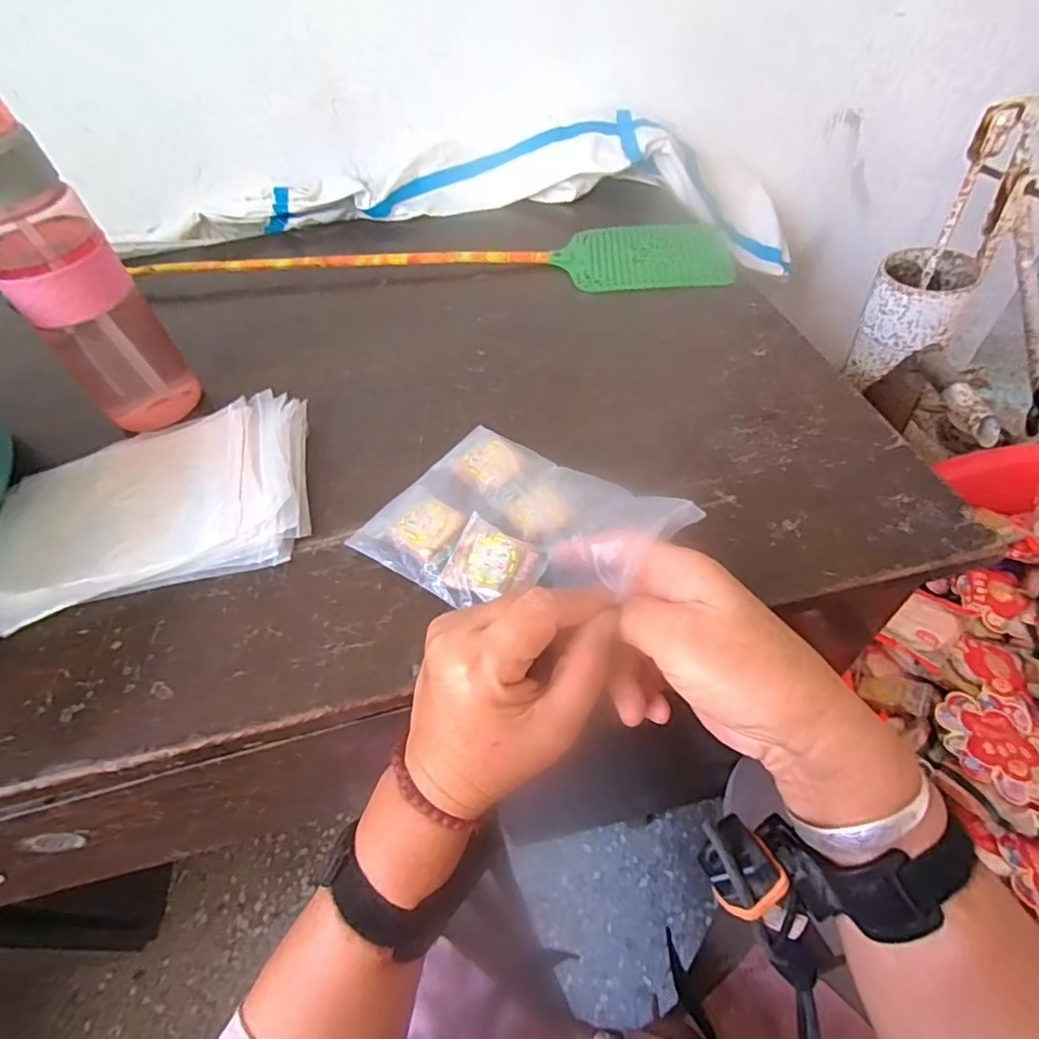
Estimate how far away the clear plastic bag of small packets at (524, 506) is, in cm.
34.2
